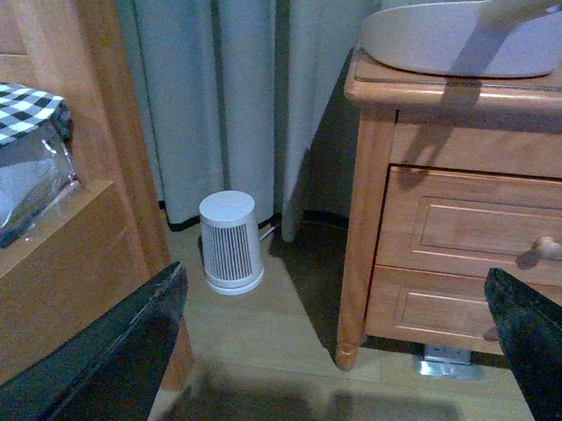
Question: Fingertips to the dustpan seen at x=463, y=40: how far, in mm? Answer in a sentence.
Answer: The gap between the jaw tips and the dustpan seen at x=463, y=40 is about 332 mm.

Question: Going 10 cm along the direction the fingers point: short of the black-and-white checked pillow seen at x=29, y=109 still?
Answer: Yes

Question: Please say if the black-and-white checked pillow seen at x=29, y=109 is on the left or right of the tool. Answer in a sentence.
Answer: With the gripper as reference, the black-and-white checked pillow seen at x=29, y=109 sits to the left.

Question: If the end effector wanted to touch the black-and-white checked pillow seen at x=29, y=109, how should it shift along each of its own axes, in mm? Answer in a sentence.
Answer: Measured from the fingertips in the tool frame, the black-and-white checked pillow seen at x=29, y=109 lies 251 mm to the left, 27 mm down and 251 mm forward.

